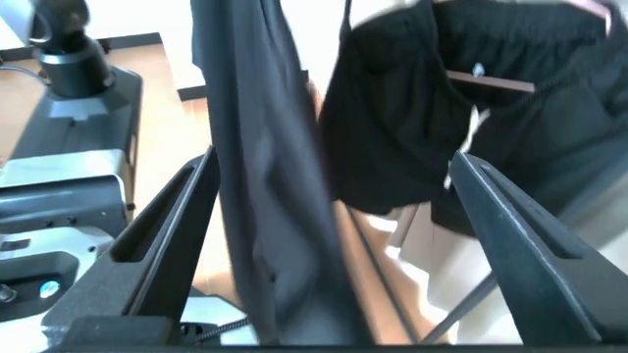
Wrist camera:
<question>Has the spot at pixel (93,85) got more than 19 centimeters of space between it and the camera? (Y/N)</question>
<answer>Y</answer>
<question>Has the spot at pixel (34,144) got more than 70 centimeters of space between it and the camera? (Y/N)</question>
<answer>N</answer>
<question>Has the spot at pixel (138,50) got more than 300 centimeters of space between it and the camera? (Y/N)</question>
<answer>N</answer>
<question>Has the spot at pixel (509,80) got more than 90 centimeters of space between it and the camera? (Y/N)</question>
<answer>N</answer>
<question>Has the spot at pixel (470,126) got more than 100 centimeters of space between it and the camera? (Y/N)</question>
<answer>N</answer>
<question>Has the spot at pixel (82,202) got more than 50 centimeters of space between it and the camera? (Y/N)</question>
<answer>N</answer>
